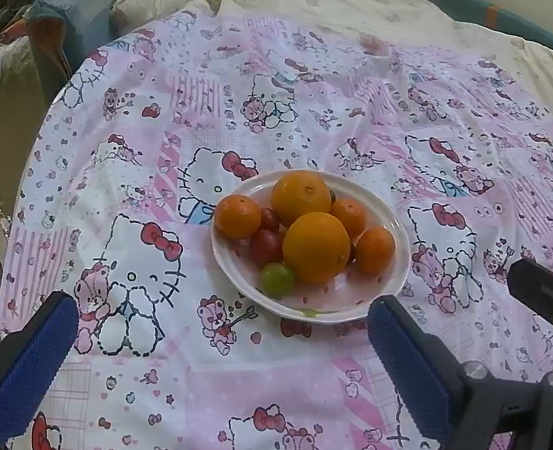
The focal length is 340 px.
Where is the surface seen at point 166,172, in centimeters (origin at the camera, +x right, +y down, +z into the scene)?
(-12.5, -5.9, 37.7)

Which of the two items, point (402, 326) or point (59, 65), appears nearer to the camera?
point (402, 326)

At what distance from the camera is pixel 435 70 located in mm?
692

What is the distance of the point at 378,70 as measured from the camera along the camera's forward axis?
61.1cm

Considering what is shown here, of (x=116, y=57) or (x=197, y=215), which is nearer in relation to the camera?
(x=197, y=215)

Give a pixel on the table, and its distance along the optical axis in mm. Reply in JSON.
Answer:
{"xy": [275, 426], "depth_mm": 220}

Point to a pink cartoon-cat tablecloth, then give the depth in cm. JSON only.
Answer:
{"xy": [331, 108], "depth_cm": 54.8}

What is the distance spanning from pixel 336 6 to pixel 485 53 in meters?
0.574

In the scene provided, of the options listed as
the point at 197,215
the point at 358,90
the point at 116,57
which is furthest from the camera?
the point at 358,90

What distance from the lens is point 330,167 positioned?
433mm

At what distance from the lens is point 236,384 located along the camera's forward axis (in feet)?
0.778

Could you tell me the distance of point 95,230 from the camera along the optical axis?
11.79 inches

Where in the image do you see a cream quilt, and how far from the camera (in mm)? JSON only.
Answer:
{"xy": [386, 7], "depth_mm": 1087}

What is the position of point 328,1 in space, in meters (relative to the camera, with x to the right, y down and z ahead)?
(0.232, -0.835, 1.106)

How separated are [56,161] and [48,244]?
4.51 inches

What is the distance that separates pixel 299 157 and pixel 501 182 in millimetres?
300

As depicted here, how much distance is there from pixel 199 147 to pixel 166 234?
6.42 inches

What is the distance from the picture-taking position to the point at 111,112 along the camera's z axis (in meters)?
0.426

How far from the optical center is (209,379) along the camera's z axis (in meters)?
0.235

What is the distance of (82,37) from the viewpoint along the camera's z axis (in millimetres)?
391
